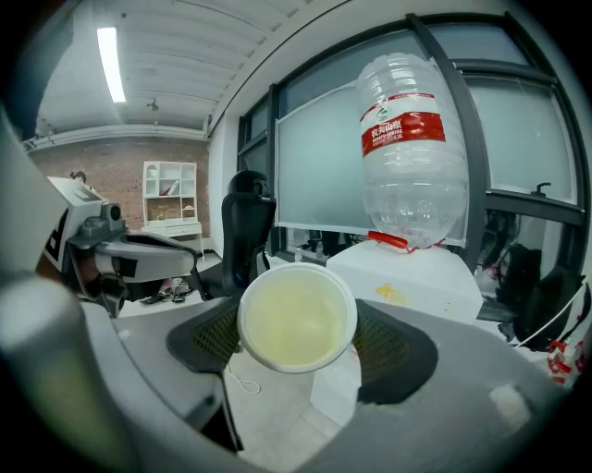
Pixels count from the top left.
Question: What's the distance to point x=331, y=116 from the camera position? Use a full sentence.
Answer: The range from the camera to point x=331, y=116 is 90.6 cm.

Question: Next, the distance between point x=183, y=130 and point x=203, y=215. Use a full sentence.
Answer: The straight-line distance between point x=183, y=130 and point x=203, y=215 is 165.2 cm.

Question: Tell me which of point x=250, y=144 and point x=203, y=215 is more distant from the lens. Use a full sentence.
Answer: Comparing point x=250, y=144 with point x=203, y=215, the object at greater depth is point x=203, y=215.

